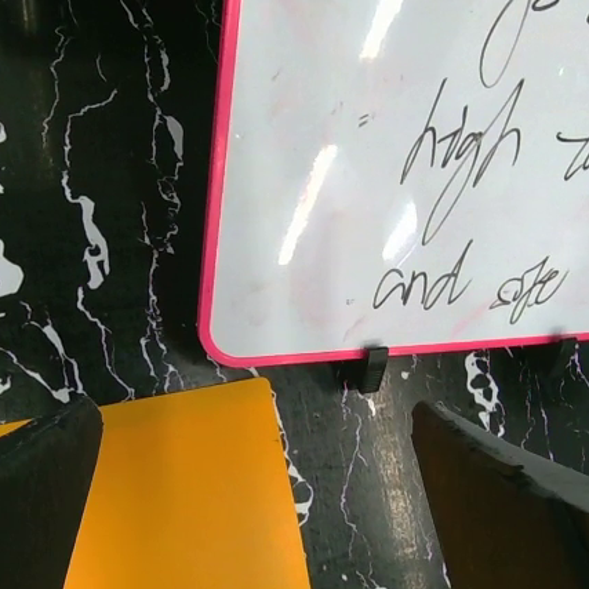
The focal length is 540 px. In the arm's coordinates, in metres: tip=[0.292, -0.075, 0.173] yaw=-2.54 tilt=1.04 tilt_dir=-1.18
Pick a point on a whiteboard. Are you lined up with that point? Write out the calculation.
Whiteboard: pixel (446, 173)
Spot straight below the gripper: (164, 406)
Gap right in the picture ≈ 0.126 m
Gap up in the picture ≈ 0.121 m
Picture right, in the arm's axes = (cos(yaw), sin(yaw)) = (cos(-2.54), sin(-2.54)) = (-0.824, -0.566)
Picture up, in the arm's axes = (-sin(yaw), cos(yaw)) = (0.566, -0.824)
Move = gap right · picture right + gap up · picture up = 0.126 · (-0.824, -0.566) + 0.121 · (0.566, -0.824) = (-0.035, -0.171) m
Target = tip + move = (0.292, -0.075) + (-0.035, -0.171) = (0.257, -0.246) m
Length of the move = √((-0.035)² + (-0.171)²) = 0.175 m
Lined up (within 0.02 m)? 0.175 ≥ 0.02, so no
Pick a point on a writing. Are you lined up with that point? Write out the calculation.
Writing: pixel (528, 290)
Spot straight below the gripper: (164, 406)
Gap right in the picture ≈ 0.220 m
Gap up in the picture ≈ 0.075 m
Picture right, in the arm's axes = (cos(yaw), sin(yaw)) = (cos(-2.54), sin(-2.54)) = (-0.824, -0.566)
Picture up, in the arm's axes = (-sin(yaw), cos(yaw)) = (0.566, -0.824)
Move = gap right · picture right + gap up · picture up = 0.220 · (-0.824, -0.566) + 0.075 · (0.566, -0.824) = (-0.139, -0.186) m
Target = tip + move = (0.292, -0.075) + (-0.139, -0.186) = (0.153, -0.261) m
Length of the move = √((-0.139)² + (-0.186)²) = 0.232 m
Lined up (within 0.02 m)? 0.232 ≥ 0.02, so no
